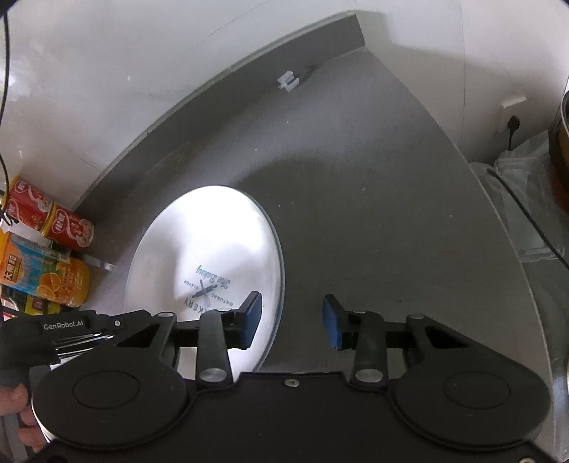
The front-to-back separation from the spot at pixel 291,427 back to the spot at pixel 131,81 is 20 cm.
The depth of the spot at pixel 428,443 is 3 cm.
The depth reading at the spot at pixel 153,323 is 8 cm.
